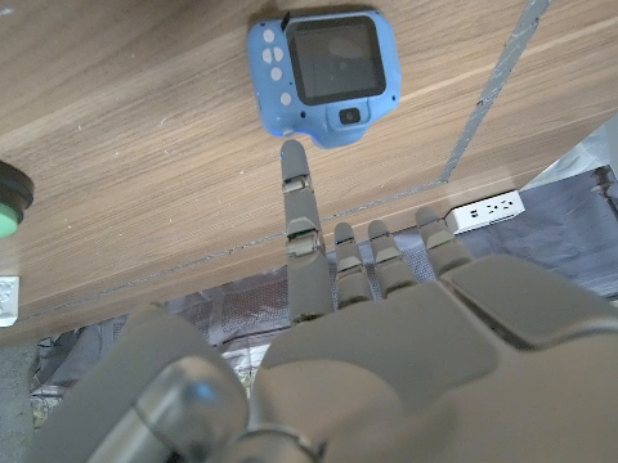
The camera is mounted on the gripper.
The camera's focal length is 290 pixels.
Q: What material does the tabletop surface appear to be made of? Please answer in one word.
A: Wood
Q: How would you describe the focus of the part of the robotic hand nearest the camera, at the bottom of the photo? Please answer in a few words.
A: Somewhat soft and blurry
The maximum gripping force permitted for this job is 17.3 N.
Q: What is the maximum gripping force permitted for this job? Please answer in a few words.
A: 17.3 N
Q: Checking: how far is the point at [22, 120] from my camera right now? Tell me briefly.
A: It's 17.6 cm away.
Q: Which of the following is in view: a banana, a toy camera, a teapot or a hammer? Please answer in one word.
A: Camera
